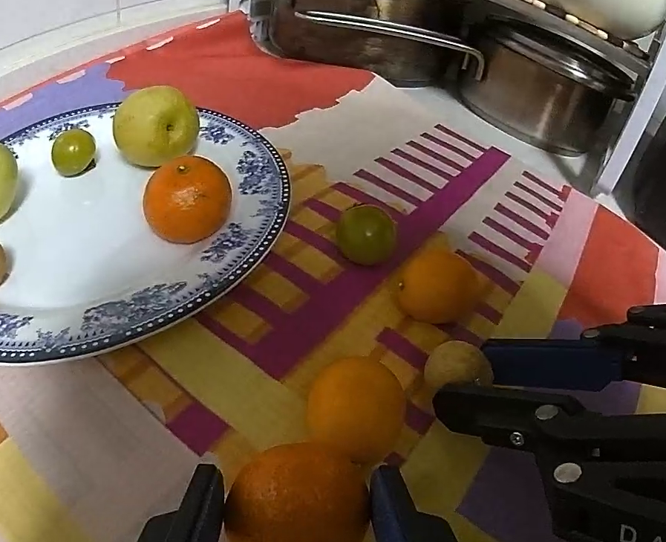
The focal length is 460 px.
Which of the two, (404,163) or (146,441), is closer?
(146,441)

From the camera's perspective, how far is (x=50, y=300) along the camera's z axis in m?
0.173

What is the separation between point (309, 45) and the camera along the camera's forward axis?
38.8 centimetres

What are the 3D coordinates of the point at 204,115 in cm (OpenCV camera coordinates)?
(-8.3, -10.7, 28.6)

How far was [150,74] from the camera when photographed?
14.07 inches

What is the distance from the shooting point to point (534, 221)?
28.4 centimetres

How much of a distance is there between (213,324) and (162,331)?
0.025 meters

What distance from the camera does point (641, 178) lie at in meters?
0.354

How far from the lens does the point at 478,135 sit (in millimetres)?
366

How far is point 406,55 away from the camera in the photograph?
385mm

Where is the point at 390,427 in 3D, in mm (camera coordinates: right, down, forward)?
(19, 49, 139)

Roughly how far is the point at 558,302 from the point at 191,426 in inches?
7.73

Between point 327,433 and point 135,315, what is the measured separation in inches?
3.43

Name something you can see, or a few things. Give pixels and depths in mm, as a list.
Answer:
- small brown fruit (454,363): 159 mm
- blue-patterned plate (94,332): 154 mm
- green fruit (365,233): 207 mm

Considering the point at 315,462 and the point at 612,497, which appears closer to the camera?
the point at 612,497

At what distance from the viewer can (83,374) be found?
0.153 metres

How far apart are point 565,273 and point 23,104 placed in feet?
1.341
